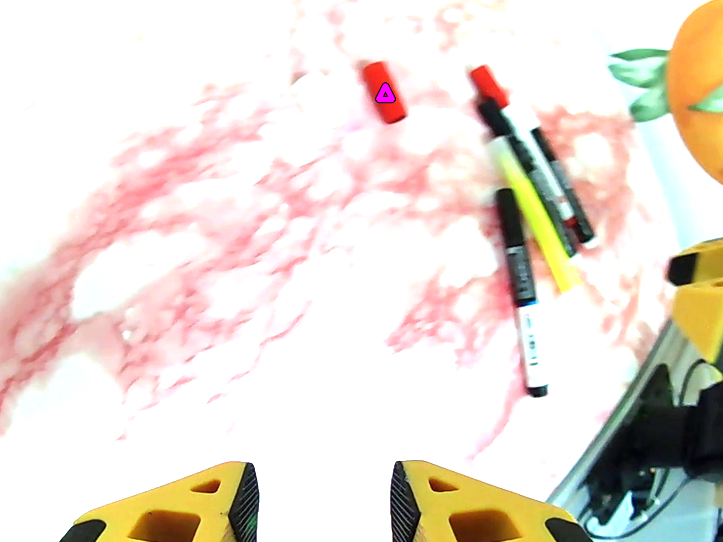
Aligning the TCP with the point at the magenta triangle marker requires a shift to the right.
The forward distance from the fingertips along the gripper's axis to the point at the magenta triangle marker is 0.221m.
